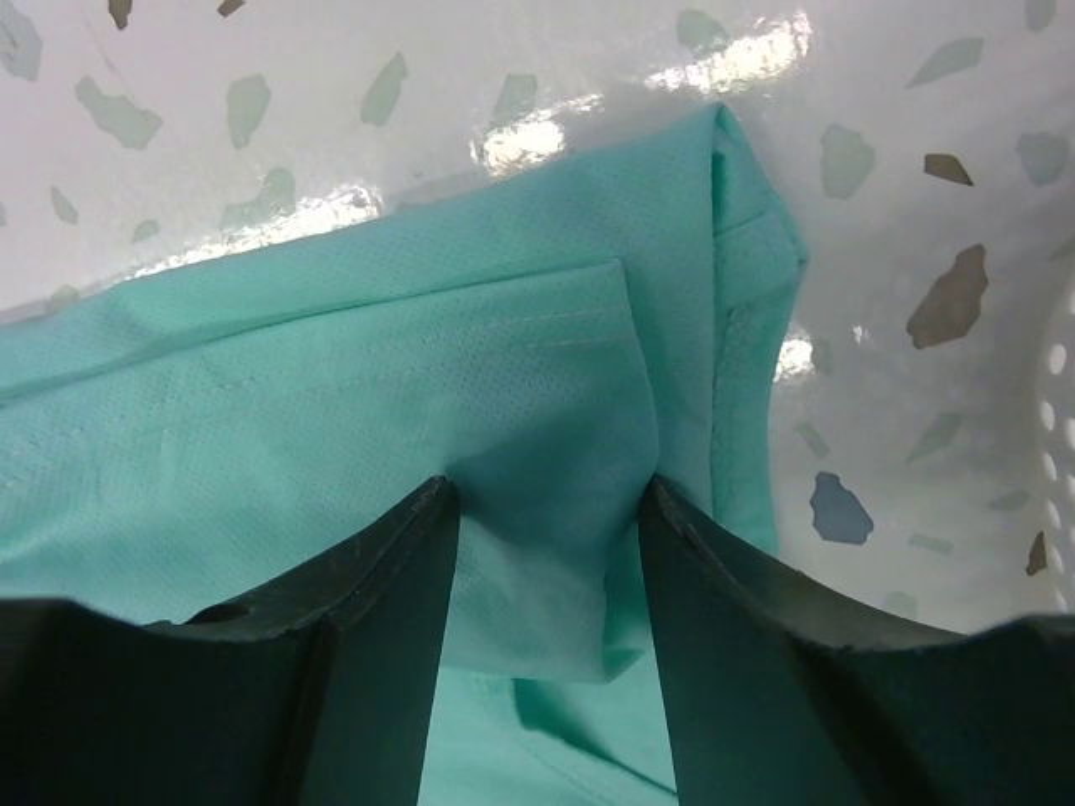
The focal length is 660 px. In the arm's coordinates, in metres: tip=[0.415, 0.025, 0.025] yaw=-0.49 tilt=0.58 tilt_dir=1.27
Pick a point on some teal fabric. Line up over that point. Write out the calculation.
Teal fabric: pixel (555, 336)
Going straight down, the gripper lands at: (549, 478)
Offset right in the image ≈ 0.002 m
Offset up in the image ≈ 0.035 m
Image right, in the arm's axes = (cos(yaw), sin(yaw)) = (cos(-0.49), sin(-0.49)) = (0.882, -0.471)
Image up, in the arm's axes = (-sin(yaw), cos(yaw)) = (0.471, 0.882)
Move = offset right · image right + offset up · image up = 0.002 · (0.882, -0.471) + 0.035 · (0.471, 0.882) = (0.018, 0.030) m
Goal = tip + move = (0.415, 0.025) + (0.018, 0.030) = (0.433, 0.055) m
Distance to move = √(0.018² + 0.030²) = 0.035 m
Lined up before the move (within 0.02 m)? 0.035 ≥ 0.02, so no
